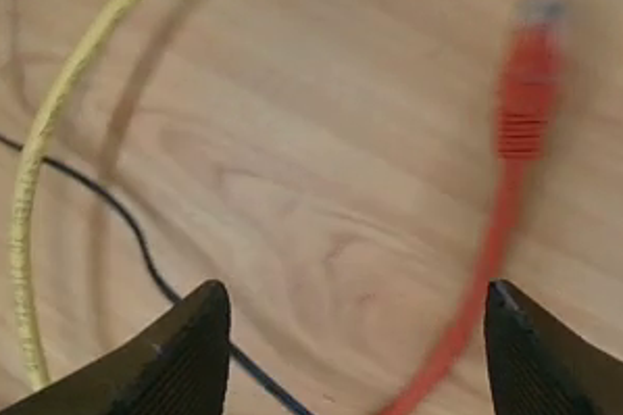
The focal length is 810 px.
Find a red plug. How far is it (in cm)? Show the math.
Position in the image: (528, 90)
Opposite edges: (503, 74), (559, 81)
Size in the image = sqrt((559 - 503)^2 + (81 - 74)^2) = 56 px
Actual size ≈ 1.4 cm
Depth = focal length * actual size / size in the image = 810 * 1.4 / 56 = 20.2 cm
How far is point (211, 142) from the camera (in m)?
0.24
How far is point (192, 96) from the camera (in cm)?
23.9
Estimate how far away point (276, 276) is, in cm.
24.4
